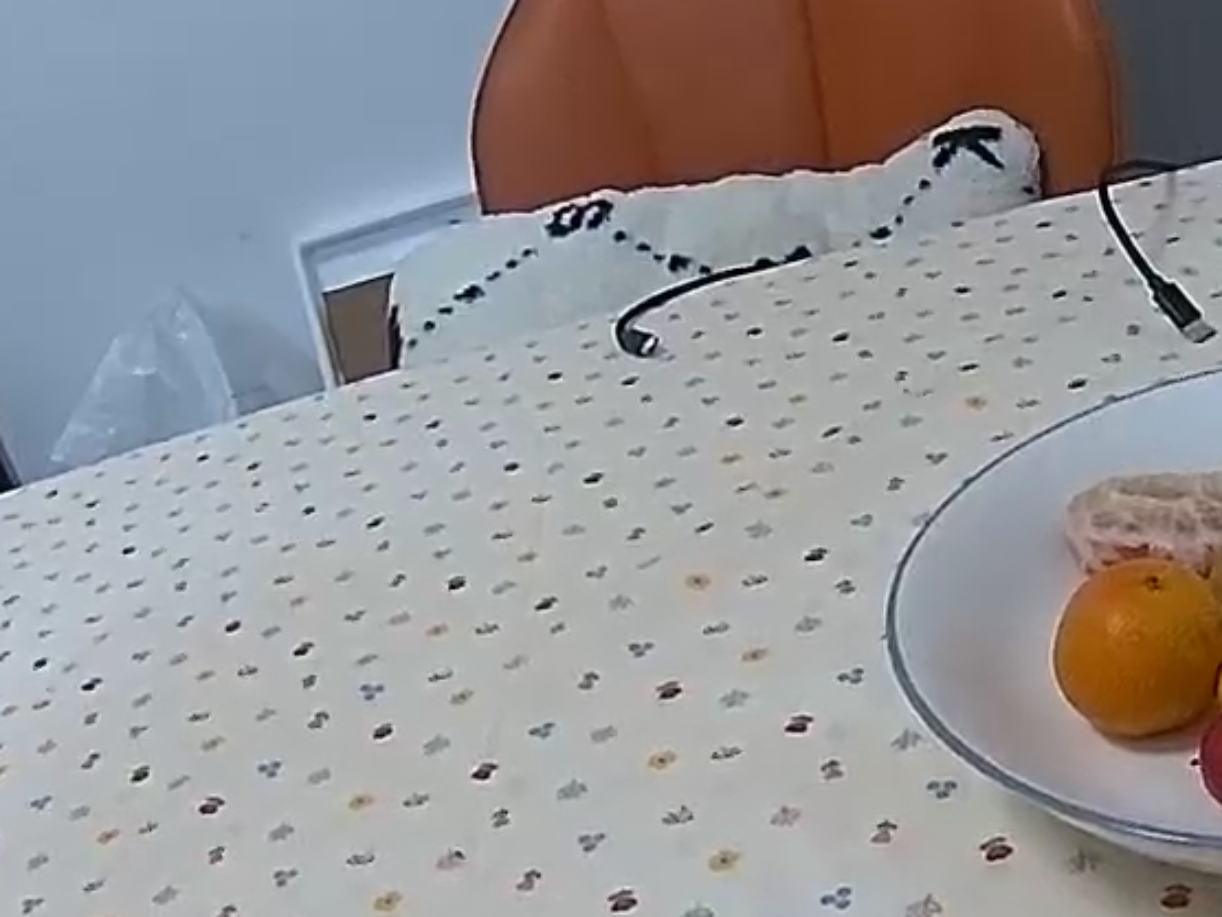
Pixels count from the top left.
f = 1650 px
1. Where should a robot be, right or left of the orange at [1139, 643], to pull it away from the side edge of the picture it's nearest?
left
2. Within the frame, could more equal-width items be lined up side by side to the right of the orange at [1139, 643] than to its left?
no
